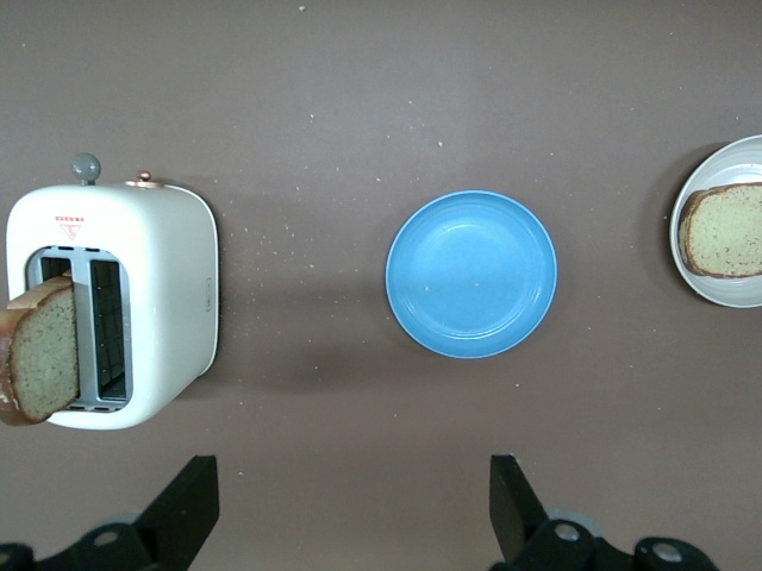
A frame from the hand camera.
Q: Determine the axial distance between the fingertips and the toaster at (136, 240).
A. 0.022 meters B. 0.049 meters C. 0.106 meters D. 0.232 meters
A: D.
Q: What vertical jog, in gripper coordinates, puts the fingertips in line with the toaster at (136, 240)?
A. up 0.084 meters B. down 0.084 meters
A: A.
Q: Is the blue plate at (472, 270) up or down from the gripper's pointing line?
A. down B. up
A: B.
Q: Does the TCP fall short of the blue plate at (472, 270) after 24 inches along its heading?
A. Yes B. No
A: B.
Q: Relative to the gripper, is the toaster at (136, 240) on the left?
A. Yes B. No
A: A.
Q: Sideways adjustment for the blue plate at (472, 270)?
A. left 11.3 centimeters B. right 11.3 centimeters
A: B.
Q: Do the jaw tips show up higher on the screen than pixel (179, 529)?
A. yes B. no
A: A.
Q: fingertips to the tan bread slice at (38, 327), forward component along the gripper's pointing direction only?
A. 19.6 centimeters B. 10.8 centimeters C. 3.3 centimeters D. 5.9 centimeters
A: A.
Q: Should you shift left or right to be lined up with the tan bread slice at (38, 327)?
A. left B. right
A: A.
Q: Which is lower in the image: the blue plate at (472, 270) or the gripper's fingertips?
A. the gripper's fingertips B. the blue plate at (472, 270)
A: A.
